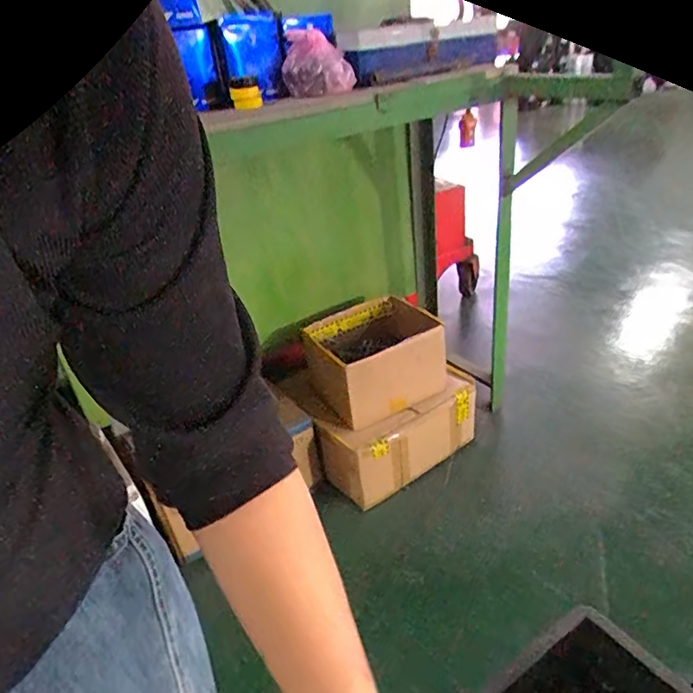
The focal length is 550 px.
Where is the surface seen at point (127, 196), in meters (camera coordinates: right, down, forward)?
(-0.107, -0.073, 0.269)

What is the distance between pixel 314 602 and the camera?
0.312m

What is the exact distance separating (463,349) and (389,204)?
2.548ft

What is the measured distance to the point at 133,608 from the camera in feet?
1.250

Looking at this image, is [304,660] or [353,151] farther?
[353,151]

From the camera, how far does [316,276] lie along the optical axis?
171.8 centimetres

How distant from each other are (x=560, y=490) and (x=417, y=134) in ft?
3.212

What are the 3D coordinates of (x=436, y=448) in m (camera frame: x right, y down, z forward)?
(0.247, 0.280, 1.504)

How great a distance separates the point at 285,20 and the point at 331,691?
1.129 m

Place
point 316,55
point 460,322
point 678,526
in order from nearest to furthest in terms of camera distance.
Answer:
point 316,55 < point 678,526 < point 460,322

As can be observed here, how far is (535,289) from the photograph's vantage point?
2644 mm

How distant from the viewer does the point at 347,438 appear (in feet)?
4.482

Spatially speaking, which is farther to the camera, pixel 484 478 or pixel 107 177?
pixel 484 478

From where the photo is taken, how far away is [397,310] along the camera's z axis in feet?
4.989

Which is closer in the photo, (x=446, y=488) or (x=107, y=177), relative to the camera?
(x=107, y=177)

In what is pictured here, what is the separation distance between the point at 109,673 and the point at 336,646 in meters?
0.163

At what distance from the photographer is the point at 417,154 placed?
142.2cm

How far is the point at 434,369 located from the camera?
4.773 ft

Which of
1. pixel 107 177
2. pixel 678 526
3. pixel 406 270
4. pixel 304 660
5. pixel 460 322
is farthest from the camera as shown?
pixel 460 322

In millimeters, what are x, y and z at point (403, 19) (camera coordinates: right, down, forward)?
(125, -712, 1195)

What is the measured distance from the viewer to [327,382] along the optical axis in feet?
4.602
